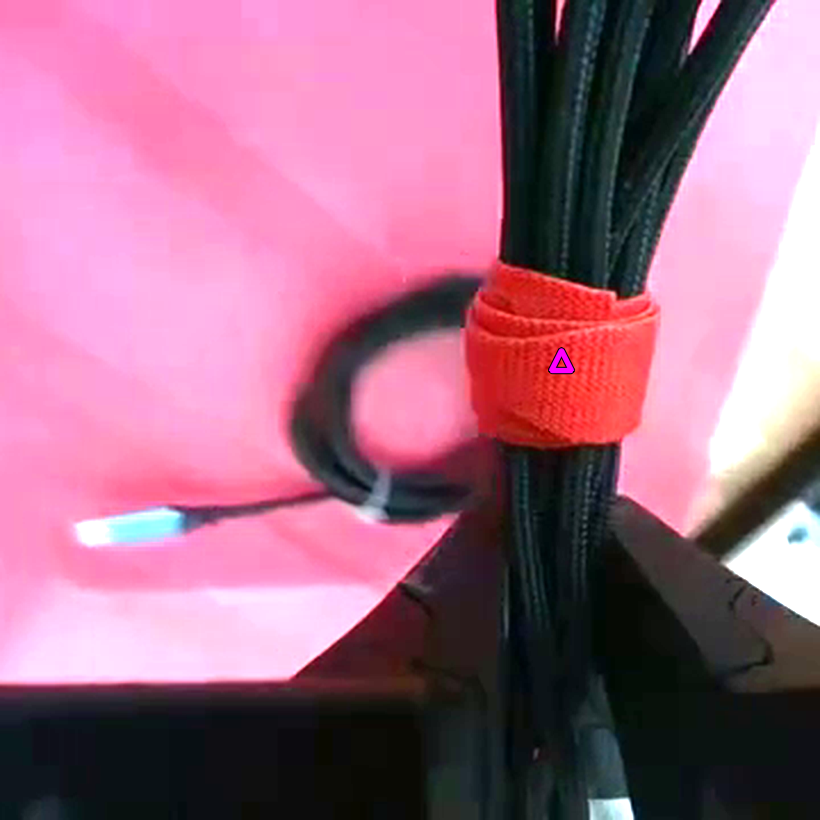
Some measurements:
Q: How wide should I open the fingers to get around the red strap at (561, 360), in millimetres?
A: 21
